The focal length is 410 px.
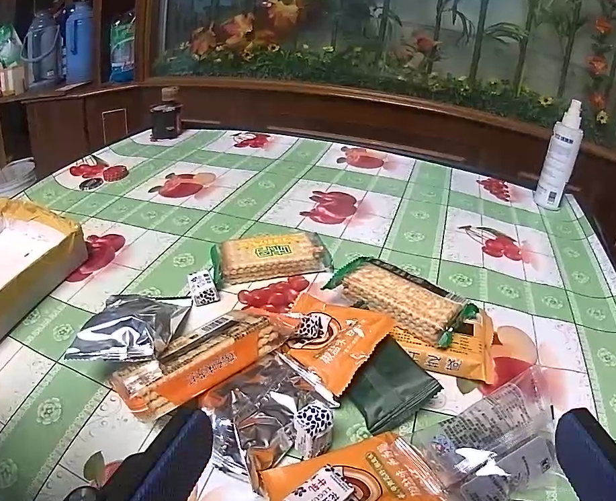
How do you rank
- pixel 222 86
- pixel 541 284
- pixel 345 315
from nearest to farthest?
pixel 345 315
pixel 541 284
pixel 222 86

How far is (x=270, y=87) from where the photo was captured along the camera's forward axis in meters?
1.311

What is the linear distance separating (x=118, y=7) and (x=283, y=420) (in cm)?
181.7

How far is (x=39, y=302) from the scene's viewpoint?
1.069ft

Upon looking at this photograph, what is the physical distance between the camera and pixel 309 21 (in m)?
1.260

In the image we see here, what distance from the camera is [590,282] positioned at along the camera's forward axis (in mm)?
388

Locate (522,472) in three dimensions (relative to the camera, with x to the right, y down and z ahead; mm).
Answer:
(110, 116, 173)

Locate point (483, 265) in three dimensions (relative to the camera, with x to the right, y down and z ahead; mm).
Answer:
(181, 14, 402)

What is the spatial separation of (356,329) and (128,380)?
15.0 centimetres

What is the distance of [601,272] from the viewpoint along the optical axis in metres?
0.397

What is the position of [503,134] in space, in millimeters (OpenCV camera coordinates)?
(601, -383, 1169)

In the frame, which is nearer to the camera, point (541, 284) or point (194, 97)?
point (541, 284)

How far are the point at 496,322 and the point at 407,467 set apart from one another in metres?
0.177

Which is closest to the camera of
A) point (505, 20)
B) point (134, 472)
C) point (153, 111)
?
point (134, 472)

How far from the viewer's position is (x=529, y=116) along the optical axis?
3.858 feet

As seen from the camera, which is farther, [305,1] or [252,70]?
[252,70]

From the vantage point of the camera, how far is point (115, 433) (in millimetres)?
225

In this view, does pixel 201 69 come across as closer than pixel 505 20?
No

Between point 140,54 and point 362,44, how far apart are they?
33.57 inches

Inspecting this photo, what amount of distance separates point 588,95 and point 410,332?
51.57 inches

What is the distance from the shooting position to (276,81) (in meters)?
1.326

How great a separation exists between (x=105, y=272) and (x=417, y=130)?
3.645 ft

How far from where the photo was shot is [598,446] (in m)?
0.068
